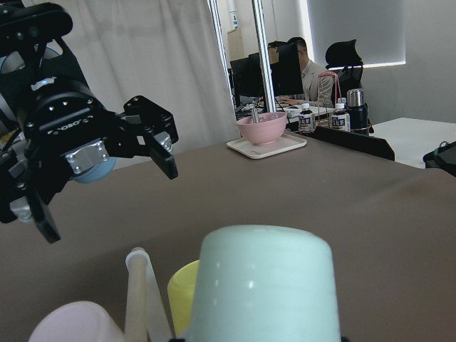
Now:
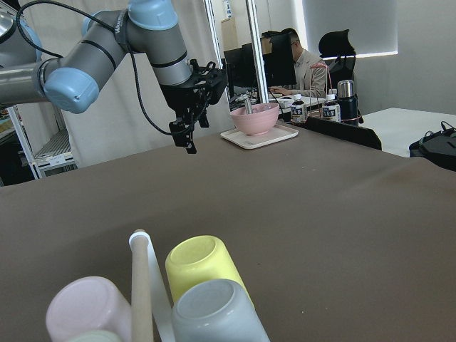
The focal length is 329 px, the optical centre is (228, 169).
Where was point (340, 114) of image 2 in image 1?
[349, 123]
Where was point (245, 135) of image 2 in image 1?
[252, 144]
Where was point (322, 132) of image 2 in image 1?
[332, 141]
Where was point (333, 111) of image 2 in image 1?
[342, 120]
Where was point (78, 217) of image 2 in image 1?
[79, 228]
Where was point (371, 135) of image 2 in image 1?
[384, 145]
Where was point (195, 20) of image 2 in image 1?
[202, 29]
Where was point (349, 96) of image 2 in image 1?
[359, 105]
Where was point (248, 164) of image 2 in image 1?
[255, 175]
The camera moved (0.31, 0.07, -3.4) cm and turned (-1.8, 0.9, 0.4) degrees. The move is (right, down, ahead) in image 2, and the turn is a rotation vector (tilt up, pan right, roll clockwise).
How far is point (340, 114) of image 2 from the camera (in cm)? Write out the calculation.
Match in image 1: (349, 123)
Lens distortion: small
Corrected for the turn = (349, 123) rotated by (1.8, -0.9, -0.4) degrees = (343, 112)
Disparity in x = 343 − 340 = 3 px, too small to triangulate
Estimated depth ≈ 119.9 cm
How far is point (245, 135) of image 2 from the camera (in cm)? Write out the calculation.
Match in image 1: (252, 144)
Lens distortion: small
Corrected for the turn = (252, 144) rotated by (1.8, -0.9, -0.4) degrees = (247, 133)
Disparity in x = 247 − 245 = 2 px, too small to triangulate
Estimated depth ≈ 130.8 cm
